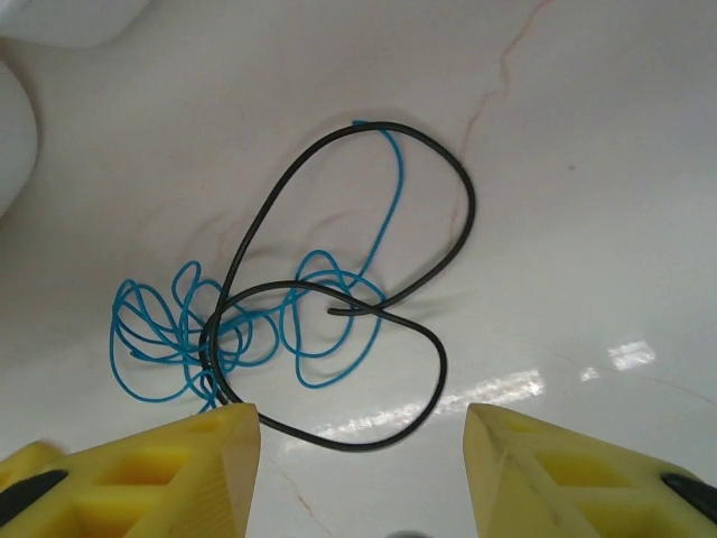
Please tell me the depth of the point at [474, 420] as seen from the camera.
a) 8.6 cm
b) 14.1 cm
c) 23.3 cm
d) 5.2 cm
a

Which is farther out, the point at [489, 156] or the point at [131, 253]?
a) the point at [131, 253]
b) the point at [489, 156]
a

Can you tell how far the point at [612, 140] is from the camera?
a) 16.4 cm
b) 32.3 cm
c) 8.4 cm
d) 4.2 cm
a

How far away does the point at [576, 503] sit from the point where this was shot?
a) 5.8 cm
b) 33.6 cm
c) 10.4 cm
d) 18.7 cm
a

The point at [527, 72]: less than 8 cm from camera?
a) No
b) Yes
a

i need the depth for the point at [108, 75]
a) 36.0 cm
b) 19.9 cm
b

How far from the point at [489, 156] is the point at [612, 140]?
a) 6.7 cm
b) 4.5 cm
b

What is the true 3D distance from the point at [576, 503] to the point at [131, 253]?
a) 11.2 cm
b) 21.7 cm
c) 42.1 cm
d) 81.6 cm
b

